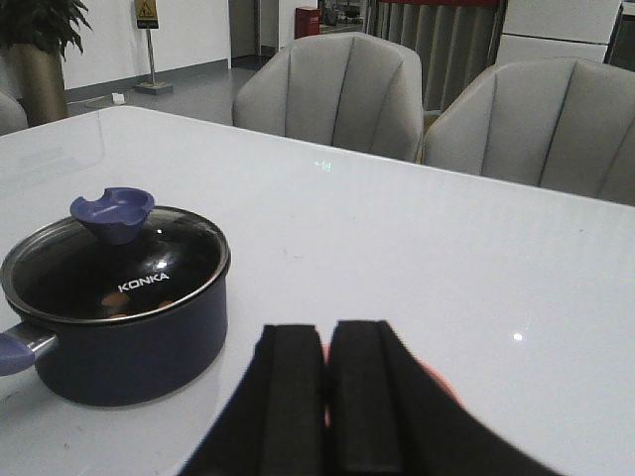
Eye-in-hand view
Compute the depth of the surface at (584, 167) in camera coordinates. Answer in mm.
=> 1005 mm.
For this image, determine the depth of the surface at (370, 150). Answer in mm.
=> 1187 mm.
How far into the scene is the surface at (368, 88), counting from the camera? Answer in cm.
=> 117.8 cm.
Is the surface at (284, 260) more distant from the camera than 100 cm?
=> No.
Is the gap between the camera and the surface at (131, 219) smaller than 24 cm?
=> No.
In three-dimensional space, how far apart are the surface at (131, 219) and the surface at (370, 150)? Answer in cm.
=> 87.2 cm.
